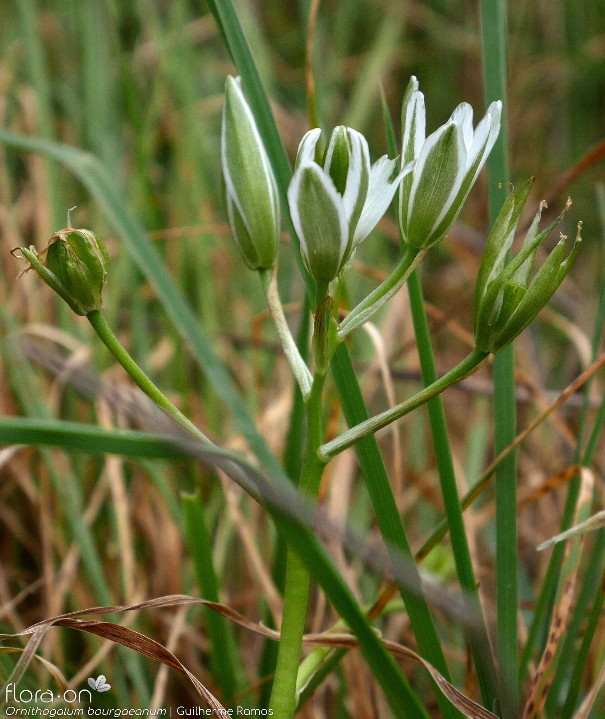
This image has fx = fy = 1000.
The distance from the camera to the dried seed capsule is 0.098 metres.
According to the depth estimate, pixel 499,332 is 0.099 metres from the camera.
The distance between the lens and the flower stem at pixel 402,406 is 0.099 metres.
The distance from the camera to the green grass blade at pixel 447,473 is 0.121 metres.
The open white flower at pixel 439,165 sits 0.100 metres from the camera.
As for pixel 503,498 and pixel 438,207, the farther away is pixel 503,498.
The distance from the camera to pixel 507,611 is 0.121 metres.
